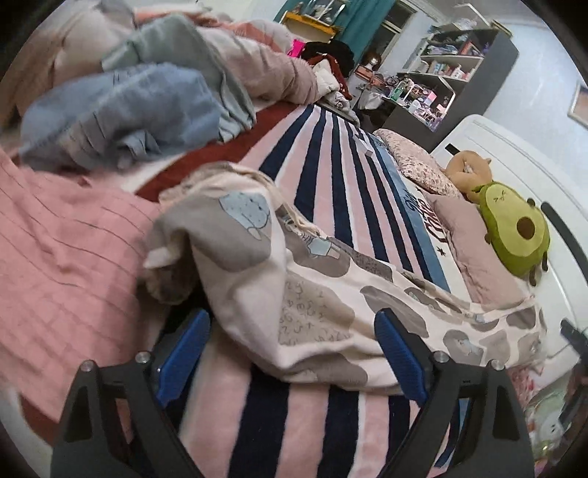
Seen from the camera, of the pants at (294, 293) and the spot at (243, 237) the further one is the pants at (294, 293).
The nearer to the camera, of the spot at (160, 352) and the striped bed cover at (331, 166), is the spot at (160, 352).
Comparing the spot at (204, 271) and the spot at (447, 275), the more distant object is the spot at (447, 275).
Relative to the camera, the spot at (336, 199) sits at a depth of 39.7 cm.
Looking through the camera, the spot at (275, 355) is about 12.4 cm away.
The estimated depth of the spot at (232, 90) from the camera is 36.2 cm.
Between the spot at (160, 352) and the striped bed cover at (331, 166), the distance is 51.4 cm.
